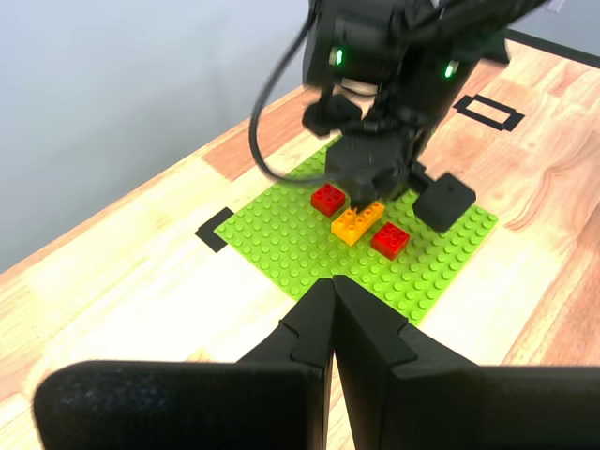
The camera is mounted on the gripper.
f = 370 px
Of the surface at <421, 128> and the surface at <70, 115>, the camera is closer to the surface at <421, 128>.
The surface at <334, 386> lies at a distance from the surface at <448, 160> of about 35 centimetres.
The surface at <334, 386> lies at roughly 35 centimetres from the camera.
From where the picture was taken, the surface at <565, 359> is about 35 centimetres away.
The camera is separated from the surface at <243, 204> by 49 centimetres.
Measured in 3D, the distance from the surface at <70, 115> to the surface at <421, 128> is 90 centimetres.
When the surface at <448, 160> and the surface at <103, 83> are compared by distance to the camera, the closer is the surface at <448, 160>.
